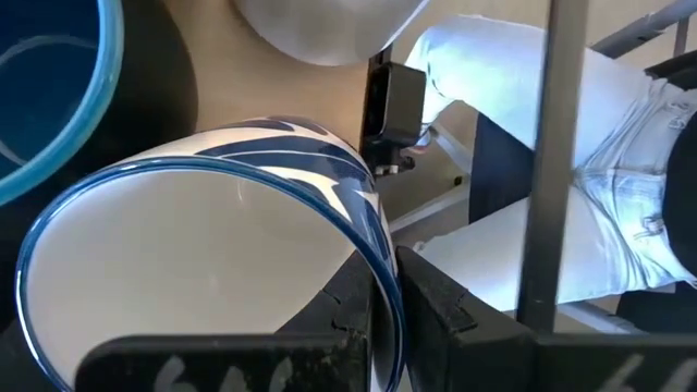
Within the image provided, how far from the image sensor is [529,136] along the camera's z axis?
0.66 m

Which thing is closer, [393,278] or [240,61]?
[393,278]

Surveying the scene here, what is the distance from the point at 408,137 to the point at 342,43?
0.251 feet

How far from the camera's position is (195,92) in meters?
0.18

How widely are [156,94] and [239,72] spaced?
4.3 cm

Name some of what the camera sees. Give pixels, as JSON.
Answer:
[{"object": "blue-patterned mug", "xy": [208, 273]}]

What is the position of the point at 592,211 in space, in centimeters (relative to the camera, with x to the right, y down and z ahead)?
(44.6, 2.4, 64.6)

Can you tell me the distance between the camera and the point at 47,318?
9.5 cm

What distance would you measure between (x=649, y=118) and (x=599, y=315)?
359 mm

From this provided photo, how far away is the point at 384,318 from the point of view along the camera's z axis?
8.4 cm

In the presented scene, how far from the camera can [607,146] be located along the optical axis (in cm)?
64.3

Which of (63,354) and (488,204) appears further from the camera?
(488,204)

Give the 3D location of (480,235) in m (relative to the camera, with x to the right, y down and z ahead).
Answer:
(0.247, 0.070, 0.673)

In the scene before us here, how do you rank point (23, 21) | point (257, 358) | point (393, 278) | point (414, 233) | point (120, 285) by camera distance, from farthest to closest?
1. point (414, 233)
2. point (23, 21)
3. point (120, 285)
4. point (393, 278)
5. point (257, 358)

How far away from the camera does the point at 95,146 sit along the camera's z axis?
0.16m

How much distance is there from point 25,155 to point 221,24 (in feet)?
0.36

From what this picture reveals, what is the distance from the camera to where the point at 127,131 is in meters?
0.17

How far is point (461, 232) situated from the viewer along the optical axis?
0.71 meters
